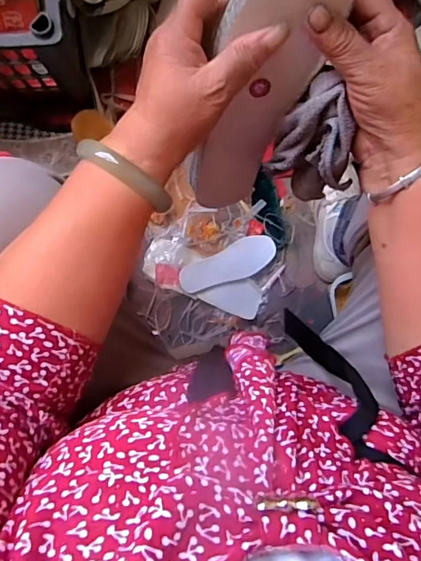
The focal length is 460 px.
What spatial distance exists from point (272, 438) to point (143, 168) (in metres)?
0.186

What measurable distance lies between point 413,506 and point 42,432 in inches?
8.80

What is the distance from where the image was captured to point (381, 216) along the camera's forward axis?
33.4 cm

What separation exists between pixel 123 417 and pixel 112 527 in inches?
3.10

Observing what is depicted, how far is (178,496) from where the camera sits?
0.718 ft

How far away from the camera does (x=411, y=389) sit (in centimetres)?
35.4

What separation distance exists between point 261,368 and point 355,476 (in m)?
0.094

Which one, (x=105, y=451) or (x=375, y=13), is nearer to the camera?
(x=105, y=451)

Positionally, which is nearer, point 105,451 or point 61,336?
point 105,451

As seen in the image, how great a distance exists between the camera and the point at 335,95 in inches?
11.78

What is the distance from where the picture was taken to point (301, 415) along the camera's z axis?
0.302 m

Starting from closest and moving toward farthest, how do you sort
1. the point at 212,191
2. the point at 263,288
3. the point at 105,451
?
the point at 105,451 → the point at 212,191 → the point at 263,288

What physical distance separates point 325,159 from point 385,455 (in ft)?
0.674

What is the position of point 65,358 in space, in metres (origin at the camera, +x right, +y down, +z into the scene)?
(-0.096, 0.052, 0.315)

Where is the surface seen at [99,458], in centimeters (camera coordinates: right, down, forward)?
(-6.0, 9.7, 25.9)

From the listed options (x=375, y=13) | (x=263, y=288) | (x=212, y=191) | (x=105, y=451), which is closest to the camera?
(x=105, y=451)

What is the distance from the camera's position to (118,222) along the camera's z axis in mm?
306

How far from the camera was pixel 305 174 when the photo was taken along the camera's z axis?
1.187 ft

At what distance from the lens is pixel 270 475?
0.249 metres

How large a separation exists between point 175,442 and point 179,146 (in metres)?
0.183

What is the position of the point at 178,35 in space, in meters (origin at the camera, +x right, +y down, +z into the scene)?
(-0.019, -0.150, 0.280)

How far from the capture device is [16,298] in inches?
11.84

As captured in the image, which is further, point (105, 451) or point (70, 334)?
point (70, 334)
